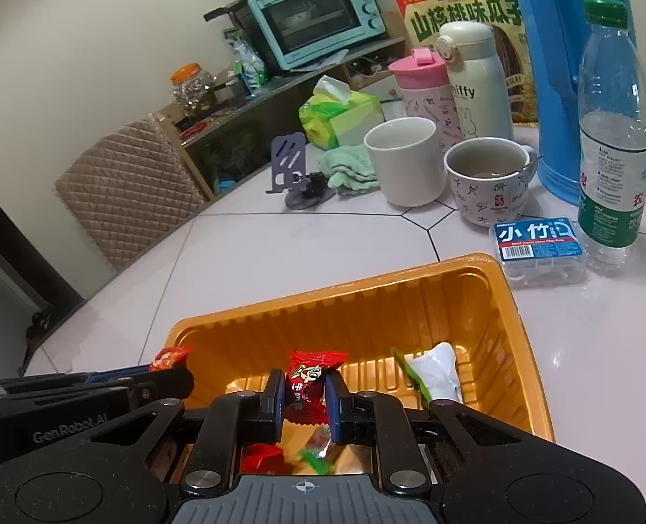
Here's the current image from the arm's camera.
Could you estimate how much farther the spot at pixel (x=439, y=58) is from the camera than the white-and-green wrapper at (x=438, y=369)? Measure in centimeters. Round it. Just the number.
14

Could you estimate how much farther the spot at pixel (x=158, y=193) is from the camera than the red snack packet at (x=310, y=378)? Measure in centimeters. Round it. Just the number.
96

Could you estimate how much farther the blue floss box at (x=538, y=241) is from the camera than the spot at pixel (x=441, y=428)? Measure in centimeters. Round it. Just the number.
18

Could you estimate how much farther the spot at pixel (x=378, y=90) is from the camera than the spot at pixel (x=391, y=295)? Measure in centimeters. Round it. Just the number.
90

